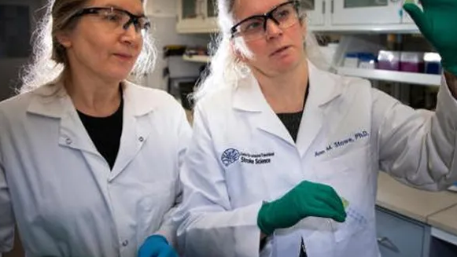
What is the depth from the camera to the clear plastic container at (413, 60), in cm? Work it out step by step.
Edges: (399, 62), (423, 62)
Real size across the view ≈ 10.4 cm
Apparent size = 423 - 399 = 24 px
Focal length ≈ 420 px
Distance from the camera = focal length · real size / apparent size = 420 · 10.4 / 24 = 182.0 cm
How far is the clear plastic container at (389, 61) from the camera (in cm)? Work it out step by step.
Edges: (377, 60), (400, 60)
Real size across the view ≈ 10.5 cm
Apparent size = 400 - 377 = 23 px
Distance from the camera = focal length · real size / apparent size = 420 · 10.5 / 23 = 191.7 cm
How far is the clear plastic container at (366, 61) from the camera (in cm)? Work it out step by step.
Edges: (358, 60), (376, 60)
Real size across the view ≈ 8.7 cm
Apparent size = 376 - 358 = 18 px
Distance from the camera = focal length · real size / apparent size = 420 · 8.7 / 18 = 203.0 cm
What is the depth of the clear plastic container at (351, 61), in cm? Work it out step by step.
Edges: (343, 60), (358, 60)
Real size across the view ≈ 7.8 cm
Apparent size = 358 - 343 = 15 px
Distance from the camera = focal length · real size / apparent size = 420 · 7.8 / 15 = 218.4 cm
